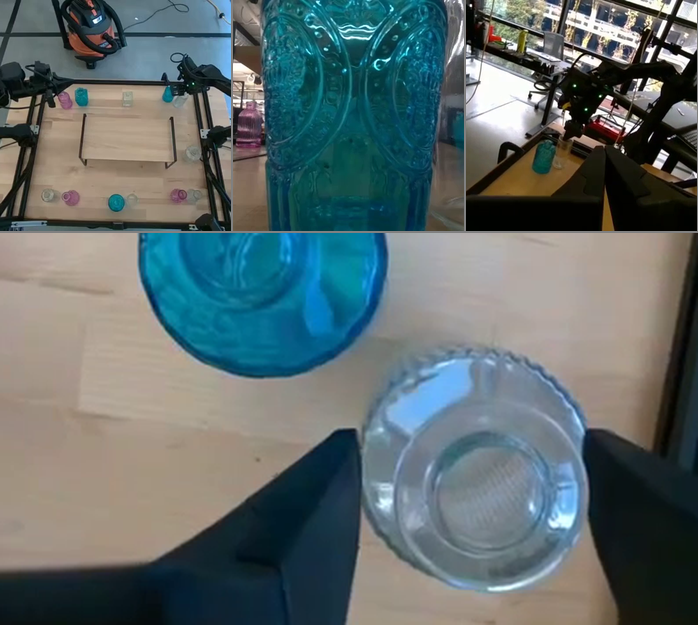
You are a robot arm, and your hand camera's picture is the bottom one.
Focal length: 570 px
Query: Gripper-frame vertical error to the teal vase at x=261, y=249? Use a full sentence.
Result: The vertical component of the teal vase at x=261, y=249's offset from the gripper axis, in the wrist image, is 3.4cm up.
Query: Measure the sideways offset of the teal vase at x=261, y=249 from the jaws. Use a full sentence.
Result: In the left-right direction, the teal vase at x=261, y=249 is displaced from the claw by 4.8cm to the left.
Query: What is the projected distance from the fingertips to the teal vase at x=261, y=249 along the approach direction? Use a full sentence.
Result: Measured along the approach axis, the fingertips are short of the teal vase at x=261, y=249 by 4.2cm.
